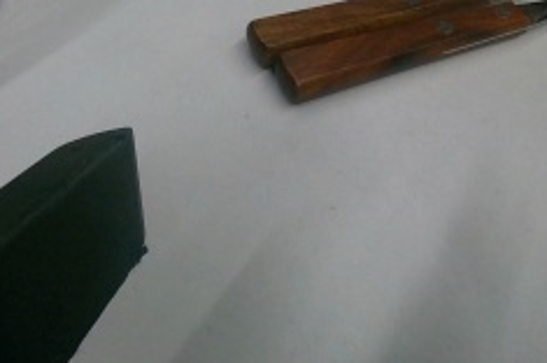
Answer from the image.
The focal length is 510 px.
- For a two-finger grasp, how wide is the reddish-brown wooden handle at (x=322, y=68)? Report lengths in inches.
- about 0.6 inches
